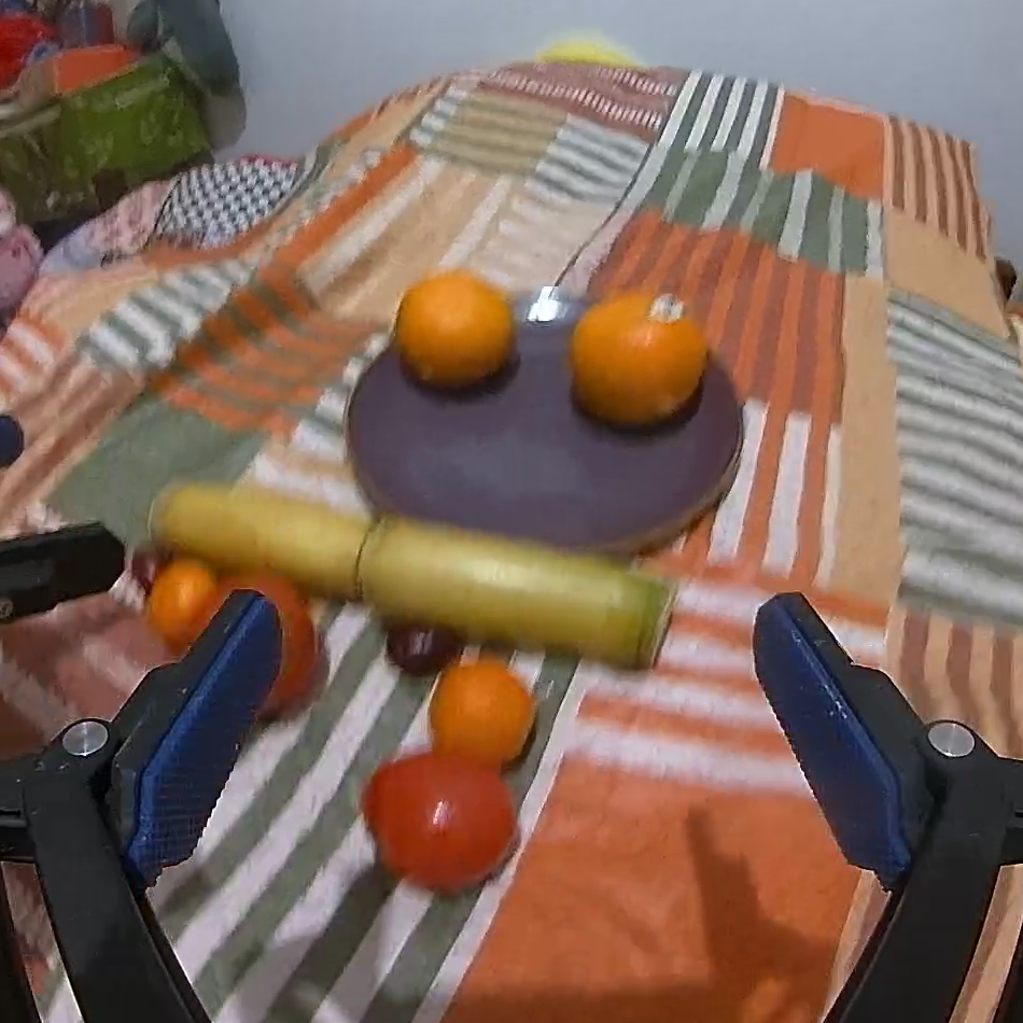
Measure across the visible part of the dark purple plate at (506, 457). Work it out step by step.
Physical span ≈ 19.3 cm
Edges: (359, 379), (739, 454)
Span in the image = √((739 - 359)² + (454 - 379)²) = 387 px
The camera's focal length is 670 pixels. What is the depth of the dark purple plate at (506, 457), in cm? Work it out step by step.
Distance = focal length · physical span / span in the image = 670 · 19.3 / 387 = 33.4 cm
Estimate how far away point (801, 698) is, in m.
0.08
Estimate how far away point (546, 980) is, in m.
0.14
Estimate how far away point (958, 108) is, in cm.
102.3
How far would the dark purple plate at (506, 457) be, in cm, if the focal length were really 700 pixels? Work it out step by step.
Distance = focal length · physical span / span in the image = 700 · 19.3 / 387 = 34.9 cm
